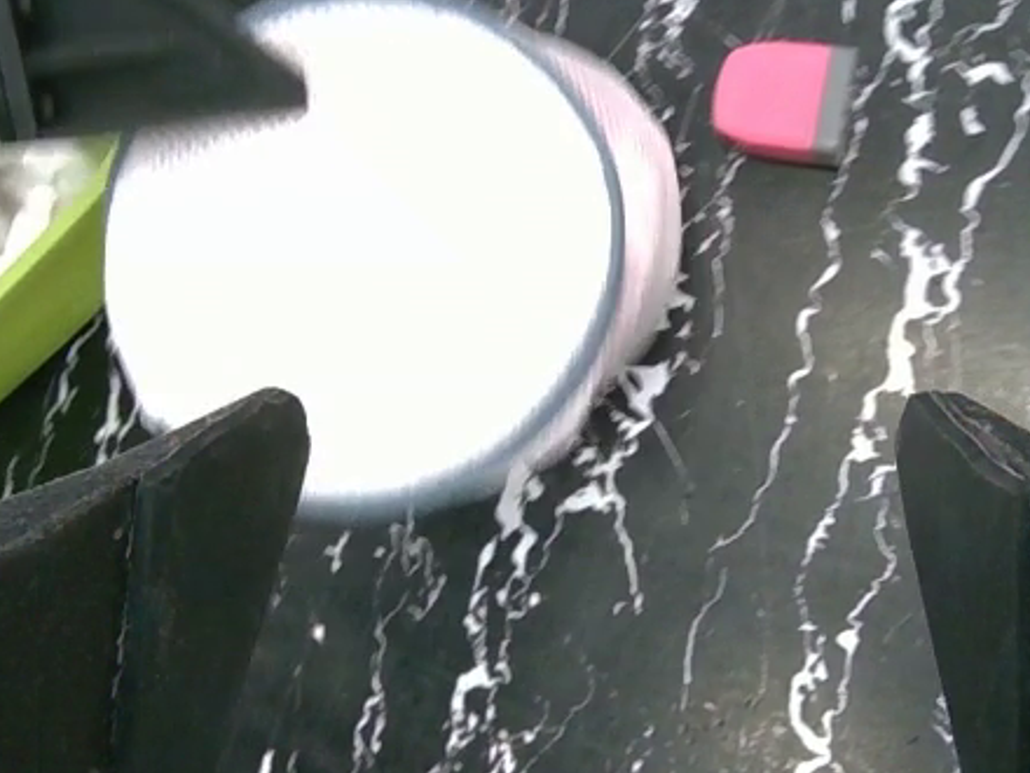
Relative position in the image: is the small pink block at x=787, y=80 right or left of the laundry bag at x=394, y=251?

right

In the image, to move the small pink block at x=787, y=80 to the laundry bag at x=394, y=251, is the direction down or up?

down

Would a 7.4 centimeters gap between the fingers be wide enough for the small pink block at x=787, y=80?

Yes.

